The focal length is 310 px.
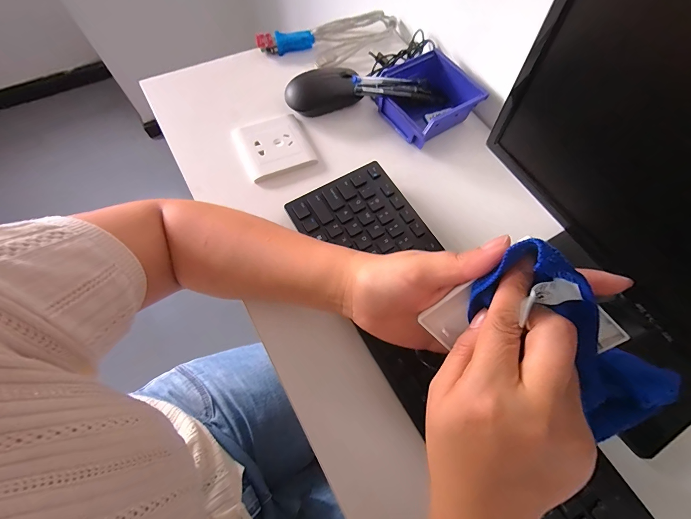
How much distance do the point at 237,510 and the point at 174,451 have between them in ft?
0.429

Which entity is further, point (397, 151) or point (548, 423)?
point (397, 151)

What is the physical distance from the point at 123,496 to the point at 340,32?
1.988 ft

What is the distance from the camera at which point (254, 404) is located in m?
0.437

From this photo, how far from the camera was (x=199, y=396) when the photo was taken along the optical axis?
1.398 ft

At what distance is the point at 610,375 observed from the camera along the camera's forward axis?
0.178 m

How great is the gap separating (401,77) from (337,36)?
0.151 meters

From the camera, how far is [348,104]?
1.425 ft

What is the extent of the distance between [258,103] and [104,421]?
0.392 m

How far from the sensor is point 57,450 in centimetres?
18.3

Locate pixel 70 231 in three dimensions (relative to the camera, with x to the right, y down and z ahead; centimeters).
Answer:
(-19.0, -2.0, 21.5)

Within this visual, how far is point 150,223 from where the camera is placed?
0.896ft

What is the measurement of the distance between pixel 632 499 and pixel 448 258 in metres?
0.269

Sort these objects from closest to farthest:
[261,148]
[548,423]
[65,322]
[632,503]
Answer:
1. [548,423]
2. [65,322]
3. [632,503]
4. [261,148]

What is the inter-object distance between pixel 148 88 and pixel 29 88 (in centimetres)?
143.3

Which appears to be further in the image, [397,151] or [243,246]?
[397,151]

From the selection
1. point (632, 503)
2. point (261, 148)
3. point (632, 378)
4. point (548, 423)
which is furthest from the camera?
point (261, 148)

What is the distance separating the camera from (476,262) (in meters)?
0.182

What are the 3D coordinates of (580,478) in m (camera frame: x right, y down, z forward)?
(0.123, 0.114, 0.162)

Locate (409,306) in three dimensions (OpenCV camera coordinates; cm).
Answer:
(4.3, 3.2, 20.9)

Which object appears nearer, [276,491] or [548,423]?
[548,423]

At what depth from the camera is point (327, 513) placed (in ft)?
1.372

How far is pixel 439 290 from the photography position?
201 millimetres
